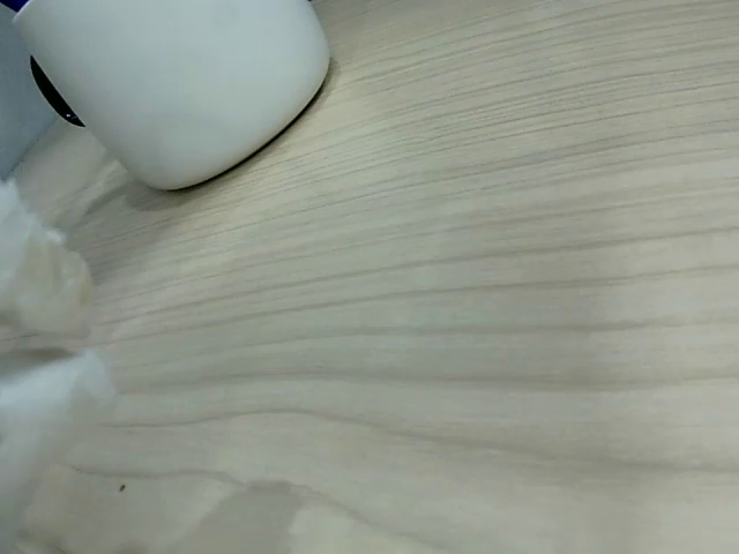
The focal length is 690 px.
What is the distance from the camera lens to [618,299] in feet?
0.32

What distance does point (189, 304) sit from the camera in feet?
0.51

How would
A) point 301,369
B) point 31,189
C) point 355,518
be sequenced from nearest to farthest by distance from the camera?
point 355,518 < point 301,369 < point 31,189

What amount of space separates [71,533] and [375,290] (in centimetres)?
8.3

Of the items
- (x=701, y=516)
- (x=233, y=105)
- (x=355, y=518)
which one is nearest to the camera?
(x=701, y=516)

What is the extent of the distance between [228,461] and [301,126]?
0.369 feet

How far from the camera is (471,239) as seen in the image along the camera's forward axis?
0.12 m

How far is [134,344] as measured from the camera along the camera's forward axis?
15.7 cm

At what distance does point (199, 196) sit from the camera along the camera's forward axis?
19.7 centimetres

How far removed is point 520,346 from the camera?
0.331 feet

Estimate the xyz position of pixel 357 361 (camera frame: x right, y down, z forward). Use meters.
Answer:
(-0.007, 0.012, 0.115)

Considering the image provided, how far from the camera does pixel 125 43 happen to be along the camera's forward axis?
0.506 feet

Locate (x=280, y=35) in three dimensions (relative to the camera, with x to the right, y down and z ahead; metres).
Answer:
(-0.034, -0.073, 0.179)

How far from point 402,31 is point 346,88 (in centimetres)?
3.3

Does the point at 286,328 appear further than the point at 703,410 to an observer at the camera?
Yes

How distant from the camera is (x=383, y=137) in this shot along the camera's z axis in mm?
165

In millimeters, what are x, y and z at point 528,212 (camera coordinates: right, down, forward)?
(23, -14, 120)

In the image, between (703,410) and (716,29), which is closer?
(703,410)

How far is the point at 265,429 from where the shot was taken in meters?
0.11

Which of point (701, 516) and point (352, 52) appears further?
point (352, 52)

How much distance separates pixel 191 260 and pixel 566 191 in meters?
0.10

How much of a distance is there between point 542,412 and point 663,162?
5.3 centimetres
